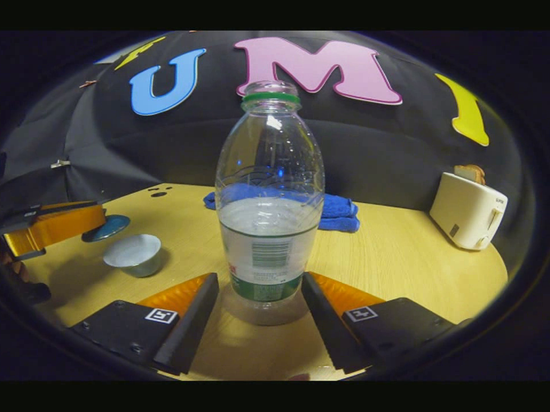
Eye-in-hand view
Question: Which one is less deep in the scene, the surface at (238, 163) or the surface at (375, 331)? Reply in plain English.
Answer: The surface at (375, 331) is nearer the lens.

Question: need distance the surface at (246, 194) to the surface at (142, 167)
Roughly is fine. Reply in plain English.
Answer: About 77cm.

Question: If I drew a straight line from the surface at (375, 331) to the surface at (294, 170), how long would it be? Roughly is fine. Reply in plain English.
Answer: 10cm

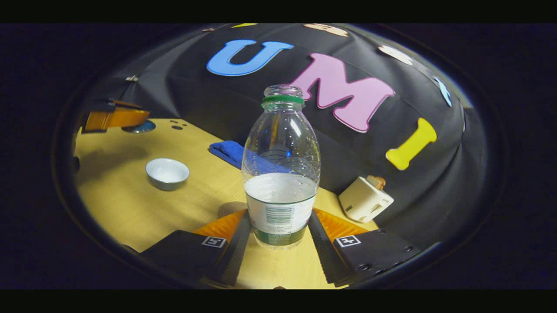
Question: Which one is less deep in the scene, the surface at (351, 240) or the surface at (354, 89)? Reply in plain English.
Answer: The surface at (351, 240) is nearer the lens.

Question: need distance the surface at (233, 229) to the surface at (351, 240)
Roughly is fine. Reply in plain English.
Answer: About 9cm.

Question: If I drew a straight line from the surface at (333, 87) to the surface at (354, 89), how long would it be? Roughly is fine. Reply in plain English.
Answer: 9cm

